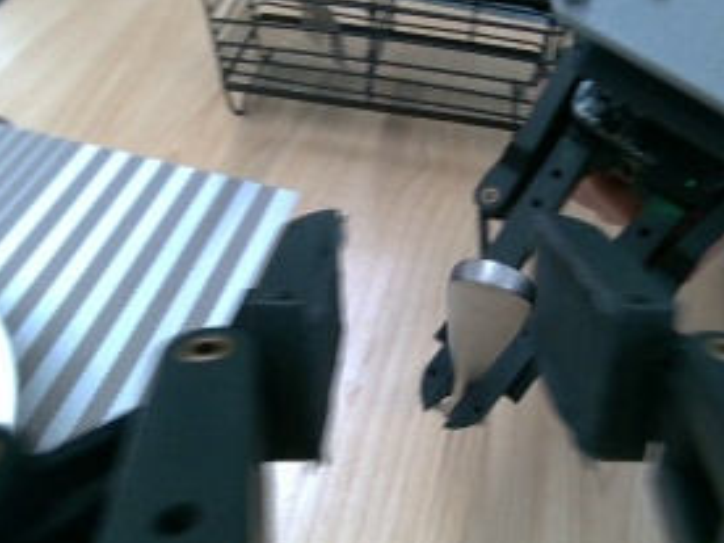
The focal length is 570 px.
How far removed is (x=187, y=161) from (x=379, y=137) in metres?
0.125

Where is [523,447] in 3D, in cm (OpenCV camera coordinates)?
(7.6, 8.2, 26.3)

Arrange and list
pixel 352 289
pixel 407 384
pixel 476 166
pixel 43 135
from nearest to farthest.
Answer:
pixel 407 384, pixel 352 289, pixel 476 166, pixel 43 135

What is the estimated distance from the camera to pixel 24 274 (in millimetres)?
324

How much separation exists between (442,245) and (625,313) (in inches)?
10.12

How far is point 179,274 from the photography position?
32.2 cm

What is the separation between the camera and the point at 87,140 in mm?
384

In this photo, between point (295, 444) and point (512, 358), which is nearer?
point (295, 444)

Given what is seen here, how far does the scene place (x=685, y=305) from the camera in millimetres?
304

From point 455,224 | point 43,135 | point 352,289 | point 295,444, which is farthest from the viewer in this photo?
point 43,135

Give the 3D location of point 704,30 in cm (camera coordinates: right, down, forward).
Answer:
(8.2, -5.8, 12.9)

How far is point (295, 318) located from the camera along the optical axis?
8.1 centimetres

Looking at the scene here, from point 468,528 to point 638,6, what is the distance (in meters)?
0.208

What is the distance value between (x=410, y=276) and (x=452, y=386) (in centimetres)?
14.3

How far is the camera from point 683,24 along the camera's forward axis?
131mm

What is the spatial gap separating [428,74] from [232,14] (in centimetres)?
16.5

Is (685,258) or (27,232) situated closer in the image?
(685,258)

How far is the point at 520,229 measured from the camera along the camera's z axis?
17.4cm

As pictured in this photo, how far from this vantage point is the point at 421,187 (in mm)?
356

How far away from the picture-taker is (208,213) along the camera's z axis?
347mm

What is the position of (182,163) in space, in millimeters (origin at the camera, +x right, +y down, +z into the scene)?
(-114, -69, 371)

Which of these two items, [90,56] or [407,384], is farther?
[90,56]

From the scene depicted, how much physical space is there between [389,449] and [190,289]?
0.139m
